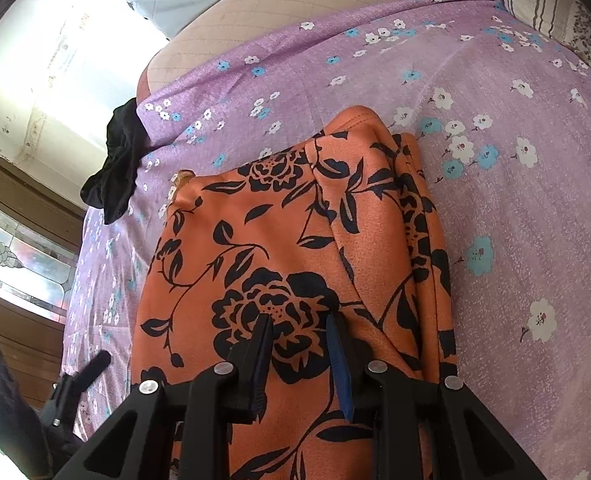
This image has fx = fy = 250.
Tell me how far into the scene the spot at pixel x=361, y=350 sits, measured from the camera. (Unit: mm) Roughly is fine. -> 88 millimeters
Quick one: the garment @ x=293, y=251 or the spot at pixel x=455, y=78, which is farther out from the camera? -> The spot at pixel x=455, y=78
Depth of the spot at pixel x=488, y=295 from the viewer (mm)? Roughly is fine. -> 106 millimeters
